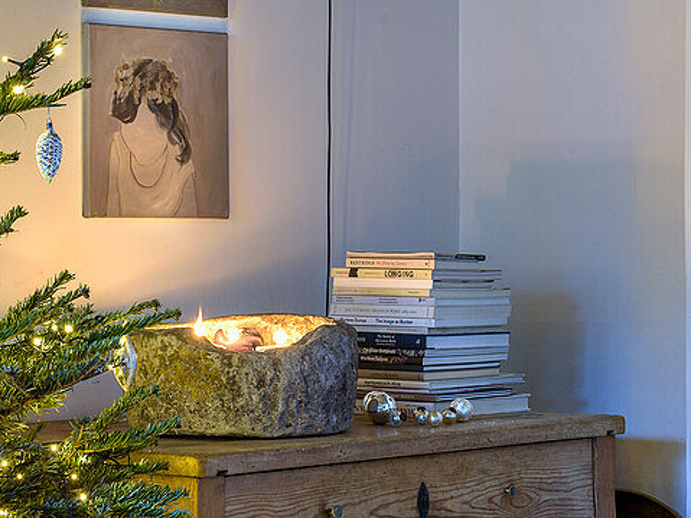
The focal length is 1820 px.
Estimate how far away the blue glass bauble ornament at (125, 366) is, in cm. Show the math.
Edge pixels: (125, 335), (125, 391)
True size ≈ 9.9 cm
Size in the image = 391 − 335 = 56 px
Distance from the camera = focal length × true size ÷ size in the image = 1820 × 9.9 ÷ 56 = 321.8 cm
